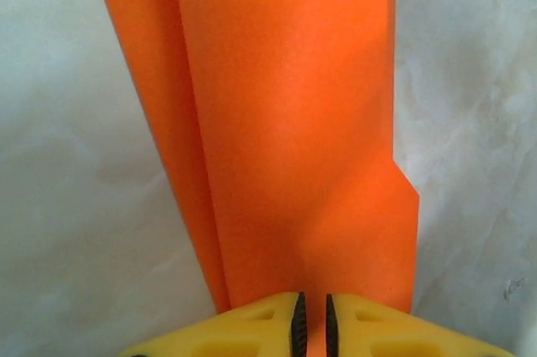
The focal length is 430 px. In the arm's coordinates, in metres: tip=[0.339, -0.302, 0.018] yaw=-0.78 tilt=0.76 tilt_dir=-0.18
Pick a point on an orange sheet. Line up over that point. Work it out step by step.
Orange sheet: at (251, 1)
Spot straight below the gripper: (310, 311)
Offset right in the image ≈ -0.017 m
Offset up in the image ≈ 0.064 m
Image right, in the arm's axes = (cos(yaw), sin(yaw)) = (cos(-0.78), sin(-0.78)) = (0.711, -0.703)
Image up, in the arm's axes = (-sin(yaw), cos(yaw)) = (0.703, 0.711)
Move = offset right · image right + offset up · image up = -0.017 · (0.711, -0.703) + 0.064 · (0.703, 0.711) = (0.033, 0.057) m
Goal = tip + move = (0.339, -0.302) + (0.033, 0.057) = (0.372, -0.245) m
Distance to move = √(0.033² + 0.057²) = 0.066 m
Lined up before the move (within 0.02 m)? 0.066 ≥ 0.02, so no
